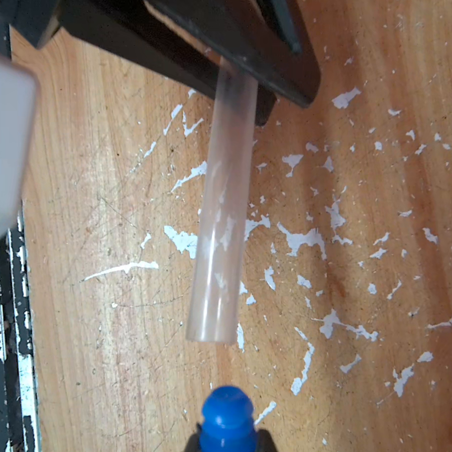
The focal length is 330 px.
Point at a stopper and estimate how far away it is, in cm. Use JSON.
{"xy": [227, 444], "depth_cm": 8.3}
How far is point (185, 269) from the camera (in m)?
0.22
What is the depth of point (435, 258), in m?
0.22
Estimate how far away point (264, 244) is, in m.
0.22
